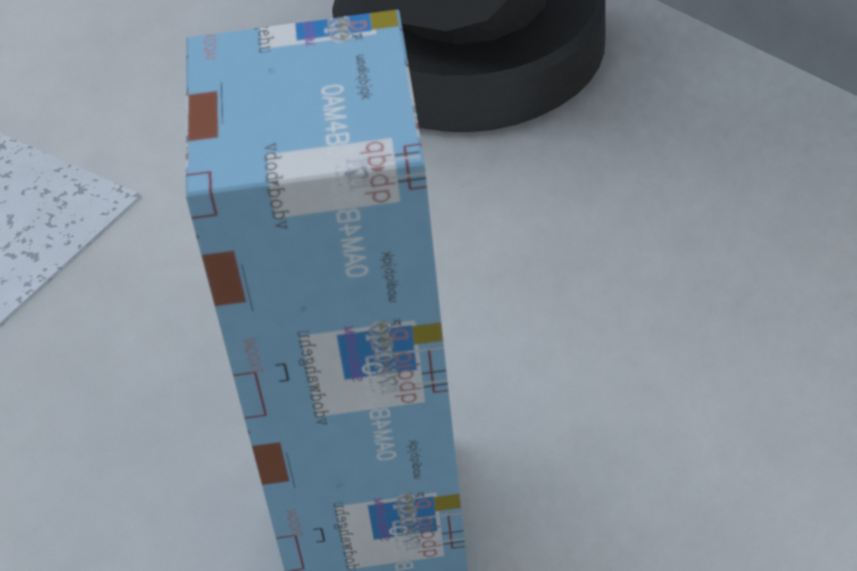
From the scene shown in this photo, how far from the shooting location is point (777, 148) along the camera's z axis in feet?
2.32

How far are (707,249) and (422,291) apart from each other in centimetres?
26.1

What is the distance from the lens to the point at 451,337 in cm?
64.1

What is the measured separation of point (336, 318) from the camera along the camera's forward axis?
1.449 ft

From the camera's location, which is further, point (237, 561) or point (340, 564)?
point (237, 561)

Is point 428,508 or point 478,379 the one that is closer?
point 428,508

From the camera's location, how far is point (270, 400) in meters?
0.46

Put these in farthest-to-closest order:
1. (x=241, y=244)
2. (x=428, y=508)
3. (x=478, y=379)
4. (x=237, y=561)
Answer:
(x=478, y=379) → (x=237, y=561) → (x=428, y=508) → (x=241, y=244)

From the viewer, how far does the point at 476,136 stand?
0.73 meters

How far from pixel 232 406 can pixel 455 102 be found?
0.628 ft

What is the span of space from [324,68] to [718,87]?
356 millimetres

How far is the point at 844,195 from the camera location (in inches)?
26.86

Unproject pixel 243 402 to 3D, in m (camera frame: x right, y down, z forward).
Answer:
(-0.057, 0.036, 0.464)

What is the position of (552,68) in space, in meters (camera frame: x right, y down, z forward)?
(0.059, -0.104, 0.716)

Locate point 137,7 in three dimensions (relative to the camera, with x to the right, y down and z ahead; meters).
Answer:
(-0.161, -0.154, 0.830)

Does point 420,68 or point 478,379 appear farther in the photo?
point 420,68

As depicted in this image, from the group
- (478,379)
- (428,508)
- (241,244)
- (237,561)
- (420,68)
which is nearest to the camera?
(241,244)

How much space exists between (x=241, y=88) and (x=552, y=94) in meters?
0.32

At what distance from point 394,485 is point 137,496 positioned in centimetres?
14.0

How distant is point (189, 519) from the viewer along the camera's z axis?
1.919ft

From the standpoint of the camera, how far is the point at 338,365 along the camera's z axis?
45.6 cm

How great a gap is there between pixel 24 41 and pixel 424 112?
0.24m

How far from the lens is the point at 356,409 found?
1.549ft
